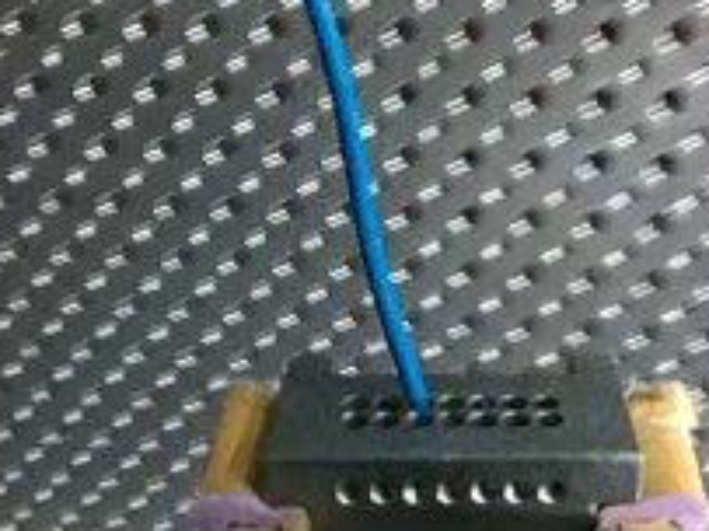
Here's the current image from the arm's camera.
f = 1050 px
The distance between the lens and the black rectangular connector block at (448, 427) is 10.7 cm.
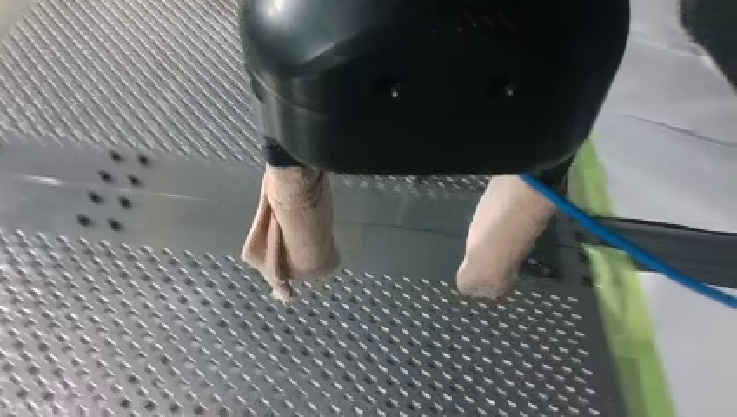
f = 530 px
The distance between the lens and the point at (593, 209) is 65.1 cm.
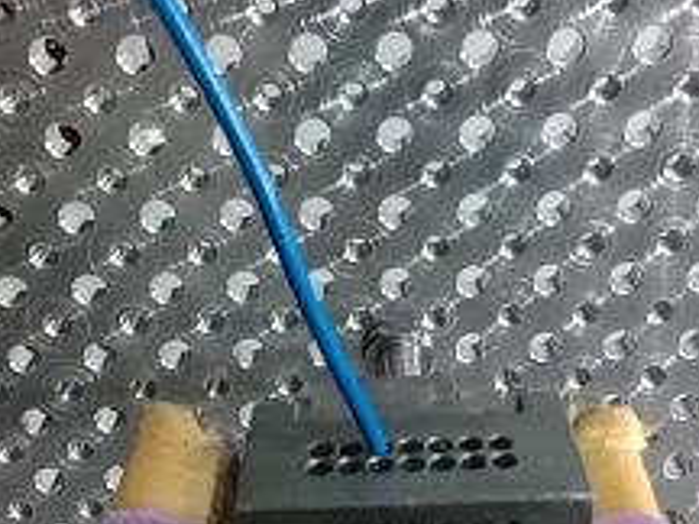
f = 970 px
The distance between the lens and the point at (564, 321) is 24.6 cm.
